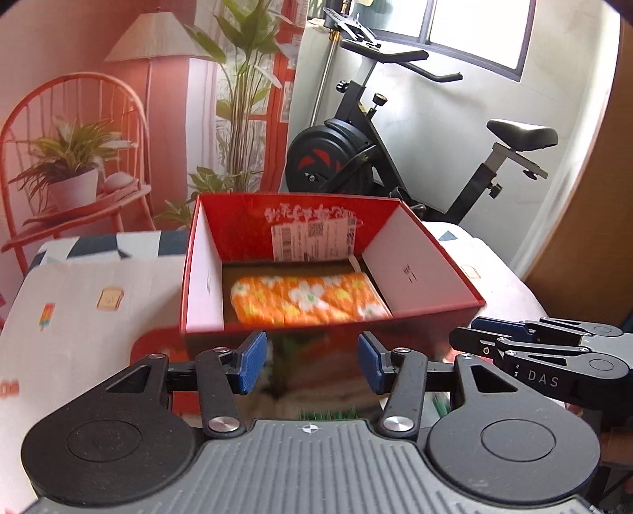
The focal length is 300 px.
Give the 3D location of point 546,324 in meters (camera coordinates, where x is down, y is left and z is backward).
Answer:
(0.050, -0.205, -0.192)

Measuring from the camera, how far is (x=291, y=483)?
0.141 ft

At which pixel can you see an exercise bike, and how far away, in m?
[356,158], 1.078 m

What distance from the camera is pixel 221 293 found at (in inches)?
14.83

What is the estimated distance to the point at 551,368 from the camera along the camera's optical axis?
0.371 feet

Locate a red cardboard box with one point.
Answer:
(435, 308)

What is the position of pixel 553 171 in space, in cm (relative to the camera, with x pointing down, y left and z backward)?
(-36.3, -92.4, -79.8)

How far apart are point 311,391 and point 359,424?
0.814 ft

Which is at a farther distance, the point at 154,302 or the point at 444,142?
the point at 444,142

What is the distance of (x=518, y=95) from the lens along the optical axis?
2.553 ft

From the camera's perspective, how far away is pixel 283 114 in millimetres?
896

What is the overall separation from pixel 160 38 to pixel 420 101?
1049 millimetres

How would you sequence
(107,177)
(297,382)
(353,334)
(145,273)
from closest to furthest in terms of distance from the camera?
1. (353,334)
2. (297,382)
3. (145,273)
4. (107,177)

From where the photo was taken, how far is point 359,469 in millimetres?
46

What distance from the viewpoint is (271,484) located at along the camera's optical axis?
0.04 m

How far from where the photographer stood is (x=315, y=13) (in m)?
1.12

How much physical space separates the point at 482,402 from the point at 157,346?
0.35 m

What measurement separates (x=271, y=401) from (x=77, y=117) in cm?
69.6

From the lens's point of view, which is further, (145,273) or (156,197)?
(156,197)
